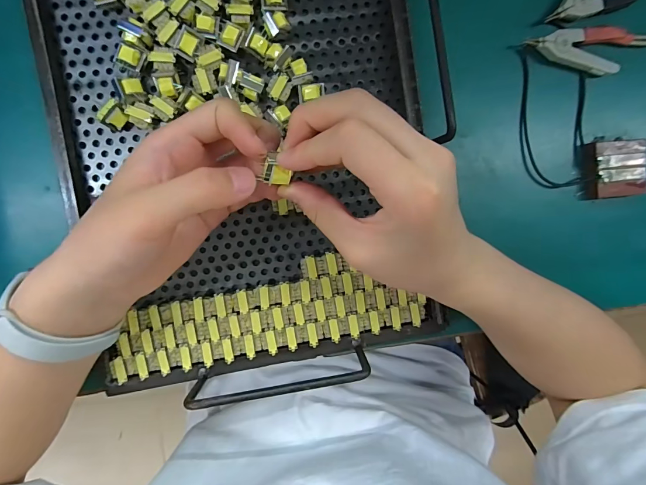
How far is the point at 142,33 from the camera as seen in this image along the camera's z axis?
9.51 inches

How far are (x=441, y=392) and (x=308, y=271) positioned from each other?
0.891 feet

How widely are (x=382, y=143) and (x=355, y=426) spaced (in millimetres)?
323

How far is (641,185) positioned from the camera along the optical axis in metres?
0.29

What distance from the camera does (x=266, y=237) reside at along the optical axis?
0.28 meters

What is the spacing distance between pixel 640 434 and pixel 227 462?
12.98 inches

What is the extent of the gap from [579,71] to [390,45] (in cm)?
16.7

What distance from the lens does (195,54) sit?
0.25m

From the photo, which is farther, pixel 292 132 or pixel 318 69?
pixel 318 69

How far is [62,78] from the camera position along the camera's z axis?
257mm

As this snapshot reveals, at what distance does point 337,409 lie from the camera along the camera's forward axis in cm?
38.0

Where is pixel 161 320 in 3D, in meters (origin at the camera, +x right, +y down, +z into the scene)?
(-0.123, 0.059, 0.269)

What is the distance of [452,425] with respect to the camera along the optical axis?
0.39 metres

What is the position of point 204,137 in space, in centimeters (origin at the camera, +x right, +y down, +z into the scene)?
(-6.5, -5.9, 18.8)

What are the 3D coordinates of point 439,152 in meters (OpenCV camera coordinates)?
(0.055, -0.043, 0.159)

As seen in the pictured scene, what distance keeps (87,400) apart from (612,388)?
1.36 metres

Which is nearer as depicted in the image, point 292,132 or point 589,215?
point 292,132

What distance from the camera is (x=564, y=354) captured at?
0.25 meters

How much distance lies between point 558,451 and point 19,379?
0.36 meters

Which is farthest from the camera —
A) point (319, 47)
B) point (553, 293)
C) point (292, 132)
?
point (319, 47)

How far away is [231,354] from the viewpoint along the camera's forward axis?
0.28 metres

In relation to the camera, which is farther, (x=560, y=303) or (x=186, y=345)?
(x=186, y=345)

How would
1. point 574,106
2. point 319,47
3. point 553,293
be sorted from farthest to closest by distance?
point 574,106
point 319,47
point 553,293
